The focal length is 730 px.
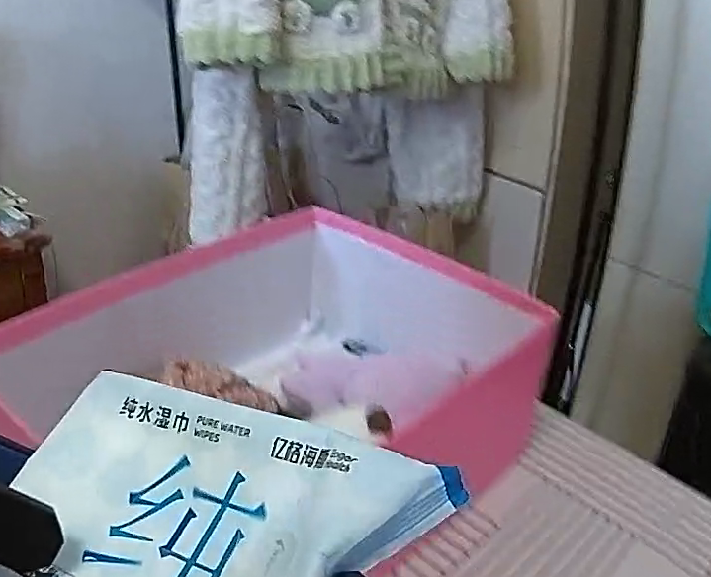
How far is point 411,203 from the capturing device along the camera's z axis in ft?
4.53

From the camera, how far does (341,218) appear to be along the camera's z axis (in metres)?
0.53

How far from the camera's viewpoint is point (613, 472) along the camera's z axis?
47.4 centimetres

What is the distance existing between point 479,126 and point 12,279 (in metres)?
0.86

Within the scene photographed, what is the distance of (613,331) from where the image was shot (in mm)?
1211

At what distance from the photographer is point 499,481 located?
0.46 meters

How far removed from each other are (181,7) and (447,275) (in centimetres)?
63.7

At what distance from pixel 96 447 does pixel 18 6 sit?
1387 mm

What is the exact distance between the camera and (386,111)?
52.54 inches

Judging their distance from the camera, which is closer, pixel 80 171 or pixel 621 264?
pixel 621 264

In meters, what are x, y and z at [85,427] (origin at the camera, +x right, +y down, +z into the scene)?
(-0.073, 0.037, 0.189)

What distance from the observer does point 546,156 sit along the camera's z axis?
1311 millimetres

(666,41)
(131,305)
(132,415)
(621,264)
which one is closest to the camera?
(132,415)

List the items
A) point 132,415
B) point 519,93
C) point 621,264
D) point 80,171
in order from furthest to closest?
point 80,171 > point 519,93 > point 621,264 > point 132,415

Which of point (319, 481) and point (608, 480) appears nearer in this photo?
point (319, 481)

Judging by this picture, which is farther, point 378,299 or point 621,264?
point 621,264

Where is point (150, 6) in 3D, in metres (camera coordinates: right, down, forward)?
(-0.411, -0.631, 1.492)

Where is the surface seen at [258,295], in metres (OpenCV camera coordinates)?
(-0.069, 0.005, 0.523)

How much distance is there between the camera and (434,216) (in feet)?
4.46

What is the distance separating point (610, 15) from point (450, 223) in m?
0.60

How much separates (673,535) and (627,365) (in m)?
0.83

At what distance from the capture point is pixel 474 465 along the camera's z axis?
41.0cm

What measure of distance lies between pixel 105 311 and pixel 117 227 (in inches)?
50.36
